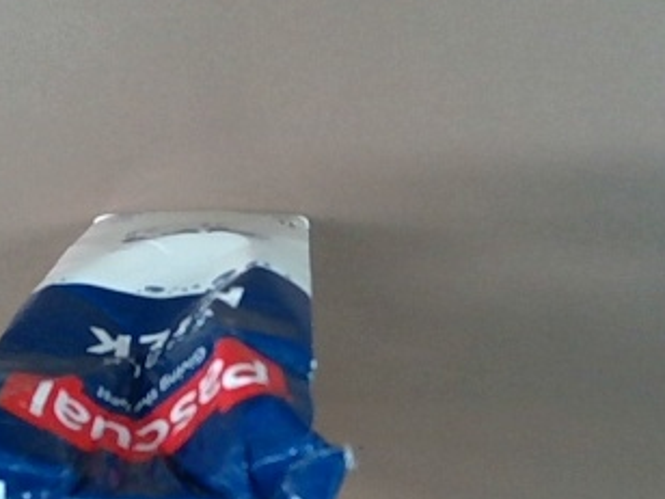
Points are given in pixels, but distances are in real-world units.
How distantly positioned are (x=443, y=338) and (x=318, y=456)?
0.20 meters

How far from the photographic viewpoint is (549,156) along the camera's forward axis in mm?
297

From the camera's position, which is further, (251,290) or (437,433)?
(437,433)

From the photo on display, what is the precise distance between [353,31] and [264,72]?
0.03 m

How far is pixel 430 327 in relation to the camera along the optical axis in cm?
30.8

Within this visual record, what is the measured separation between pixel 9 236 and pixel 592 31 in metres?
0.21

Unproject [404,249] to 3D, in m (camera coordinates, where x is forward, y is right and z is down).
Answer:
(0.300, 0.025, 0.000)

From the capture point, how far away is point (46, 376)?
135 millimetres

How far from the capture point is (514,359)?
1.027ft

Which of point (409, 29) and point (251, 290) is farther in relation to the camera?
point (409, 29)

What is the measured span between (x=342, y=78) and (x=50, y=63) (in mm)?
98

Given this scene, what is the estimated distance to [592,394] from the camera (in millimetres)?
319

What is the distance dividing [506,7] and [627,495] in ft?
0.61

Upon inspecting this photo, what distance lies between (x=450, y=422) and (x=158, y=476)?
0.695ft

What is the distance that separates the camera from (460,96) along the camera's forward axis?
0.951 feet

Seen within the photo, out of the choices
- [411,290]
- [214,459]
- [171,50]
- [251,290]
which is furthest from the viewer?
[411,290]

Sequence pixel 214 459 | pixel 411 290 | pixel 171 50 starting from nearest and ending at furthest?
pixel 214 459 < pixel 171 50 < pixel 411 290

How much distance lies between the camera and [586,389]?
31.8cm

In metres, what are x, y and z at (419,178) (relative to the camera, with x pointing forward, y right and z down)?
(0.295, 0.029, -0.024)

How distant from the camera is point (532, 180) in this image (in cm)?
29.9

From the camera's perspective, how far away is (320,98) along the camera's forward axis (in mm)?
286

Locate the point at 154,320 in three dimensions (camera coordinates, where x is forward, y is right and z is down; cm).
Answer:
(16.8, -3.7, 1.5)

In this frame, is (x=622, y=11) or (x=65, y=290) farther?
(x=622, y=11)
